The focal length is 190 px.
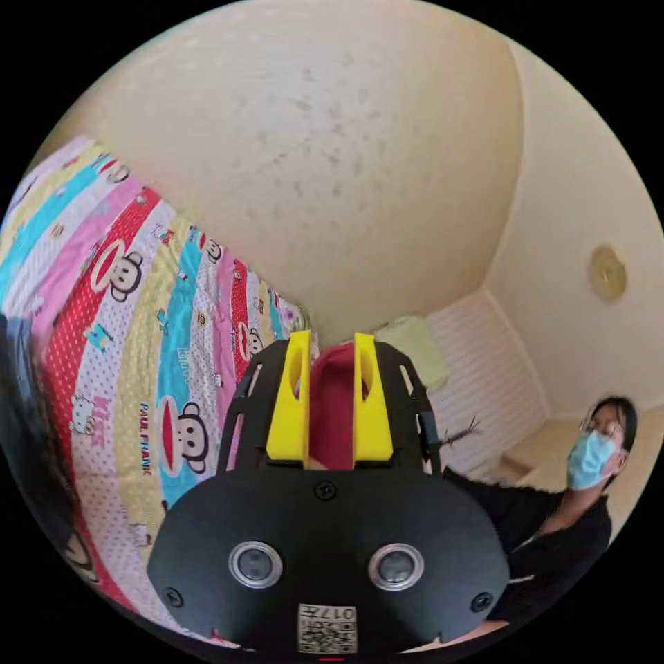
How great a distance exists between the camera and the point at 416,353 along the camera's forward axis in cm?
238.3

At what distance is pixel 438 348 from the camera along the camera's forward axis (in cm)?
234.6

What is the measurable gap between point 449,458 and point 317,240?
302.2 cm

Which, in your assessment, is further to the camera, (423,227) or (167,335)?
(423,227)

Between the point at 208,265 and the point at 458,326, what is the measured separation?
3083 mm

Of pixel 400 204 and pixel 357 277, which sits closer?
pixel 400 204

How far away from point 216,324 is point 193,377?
0.29 m

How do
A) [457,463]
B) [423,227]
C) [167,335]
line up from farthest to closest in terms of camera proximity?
1. [457,463]
2. [423,227]
3. [167,335]

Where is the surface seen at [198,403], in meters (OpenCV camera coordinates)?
(-0.428, 0.201, 0.500)

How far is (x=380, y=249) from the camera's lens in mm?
1422

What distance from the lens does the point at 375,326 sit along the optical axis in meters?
2.54

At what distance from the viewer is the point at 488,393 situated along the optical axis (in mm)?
2222

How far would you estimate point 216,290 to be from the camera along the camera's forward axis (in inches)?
31.66

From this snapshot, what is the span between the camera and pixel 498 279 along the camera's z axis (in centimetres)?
224.0

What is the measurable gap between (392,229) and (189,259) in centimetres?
131.6

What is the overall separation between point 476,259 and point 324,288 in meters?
2.01

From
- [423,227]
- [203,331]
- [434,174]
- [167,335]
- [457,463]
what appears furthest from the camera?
[457,463]

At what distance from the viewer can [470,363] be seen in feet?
7.92

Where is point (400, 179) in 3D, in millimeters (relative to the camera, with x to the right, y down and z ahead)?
(406, -997, 940)

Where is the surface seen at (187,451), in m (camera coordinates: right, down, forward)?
(-0.400, 0.304, 0.384)

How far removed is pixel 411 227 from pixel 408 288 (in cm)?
78.6

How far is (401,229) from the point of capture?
1306 millimetres

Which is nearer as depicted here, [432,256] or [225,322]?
[225,322]
